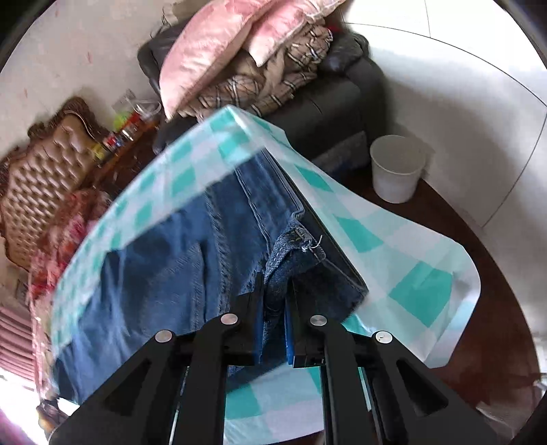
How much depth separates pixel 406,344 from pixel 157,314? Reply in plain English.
Roughly 7.5 centimeters farther from the camera.
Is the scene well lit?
Yes, it's brightly lit.
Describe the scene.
A dark blue garment is spread out and partly folded on a surface covered with a green and white checked cloth, with a black two-fingered gripper at its near end. Behind it are a black leather-like seat with pink and patterned cushions, and a small white bin on a dark floor. An ornate tufted chair is at the left.
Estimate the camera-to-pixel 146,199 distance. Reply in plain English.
Pixel 146,199 sits about 38.7 centimeters away.
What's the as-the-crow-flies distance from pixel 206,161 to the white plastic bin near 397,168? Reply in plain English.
approx 77.4 centimeters
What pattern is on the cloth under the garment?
It has a green and white checked pattern.
